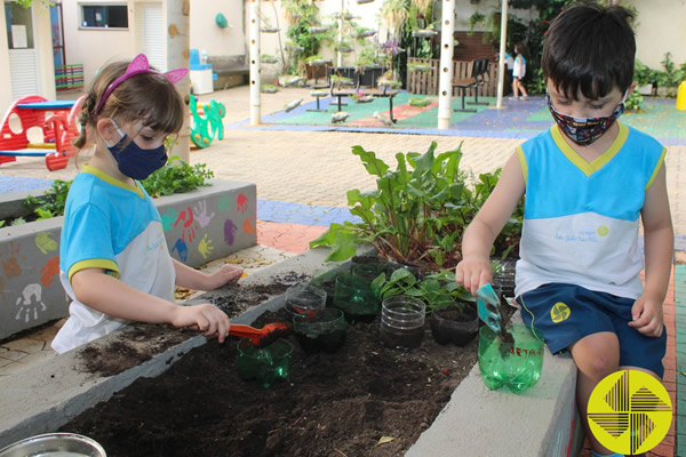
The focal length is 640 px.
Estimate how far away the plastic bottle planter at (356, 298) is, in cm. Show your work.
Opposite edges: (349, 271), (349, 318)
Real span: about 19.8 cm
Apparent span = 318 - 271 = 47 px
Depth = focal length * real span / apparent span = 640 * 19.8 / 47 = 269.6 cm
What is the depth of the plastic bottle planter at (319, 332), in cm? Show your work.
Opposite edges: (292, 329), (347, 329)
Real span: about 19.7 cm
Apparent span = 347 - 292 = 55 px
Depth = focal length * real span / apparent span = 640 * 19.7 / 55 = 229.2 cm
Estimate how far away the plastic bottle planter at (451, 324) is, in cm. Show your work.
Opposite edges: (429, 324), (479, 324)
Real span: about 19.0 cm
Apparent span = 479 - 429 = 50 px
Depth = focal length * real span / apparent span = 640 * 19.0 / 50 = 243.2 cm
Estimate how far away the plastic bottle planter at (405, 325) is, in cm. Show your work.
Opposite edges: (402, 294), (402, 348)
Real span: about 20.2 cm
Apparent span = 348 - 294 = 54 px
Depth = focal length * real span / apparent span = 640 * 20.2 / 54 = 239.4 cm
